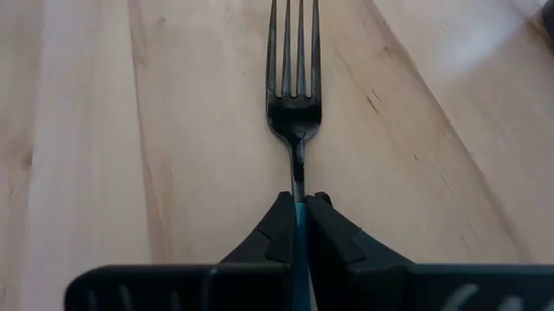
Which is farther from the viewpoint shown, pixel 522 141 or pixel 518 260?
pixel 522 141

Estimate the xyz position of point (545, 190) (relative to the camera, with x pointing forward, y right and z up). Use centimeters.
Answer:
(10.2, 9.9, -1.2)

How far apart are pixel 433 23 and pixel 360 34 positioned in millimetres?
40

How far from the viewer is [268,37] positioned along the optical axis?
0.420ft

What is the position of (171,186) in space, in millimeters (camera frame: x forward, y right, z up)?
(106, -39, -11)

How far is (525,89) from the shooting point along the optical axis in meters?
0.124

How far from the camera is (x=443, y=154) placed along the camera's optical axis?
0.112 metres

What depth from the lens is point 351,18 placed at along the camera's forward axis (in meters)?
0.137

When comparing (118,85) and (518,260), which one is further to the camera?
(118,85)

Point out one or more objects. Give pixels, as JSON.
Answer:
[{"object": "blue handle", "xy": [300, 212]}]

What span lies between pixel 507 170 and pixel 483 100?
33 mm

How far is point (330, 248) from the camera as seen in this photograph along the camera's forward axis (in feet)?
0.238

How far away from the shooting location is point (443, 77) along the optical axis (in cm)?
12.7

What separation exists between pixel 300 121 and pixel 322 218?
4.2cm

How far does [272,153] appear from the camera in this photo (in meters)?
0.109

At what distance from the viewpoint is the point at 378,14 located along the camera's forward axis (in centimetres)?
14.2

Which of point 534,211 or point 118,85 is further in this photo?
point 118,85
